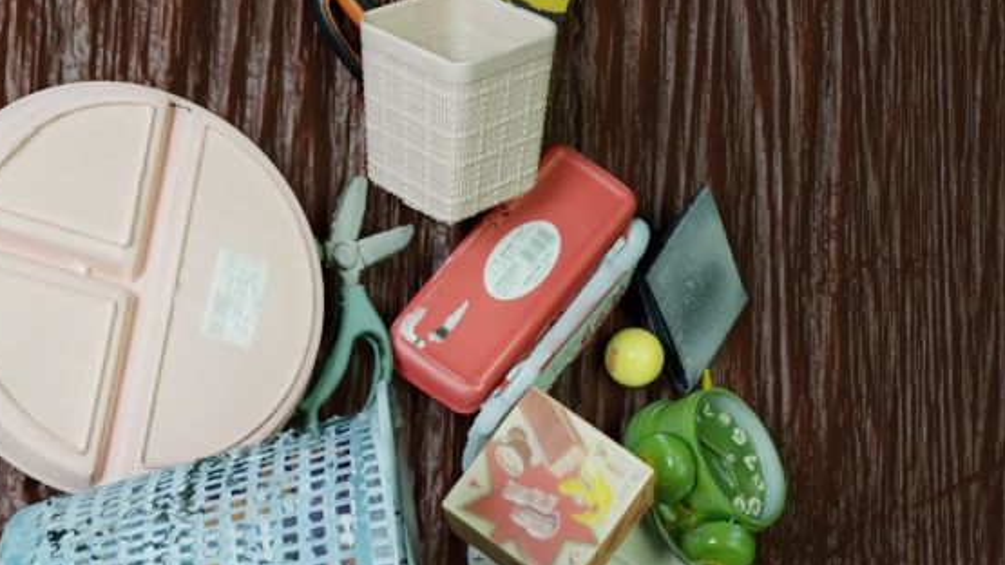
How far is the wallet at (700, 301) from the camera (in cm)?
117.7
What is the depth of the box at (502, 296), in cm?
107.5
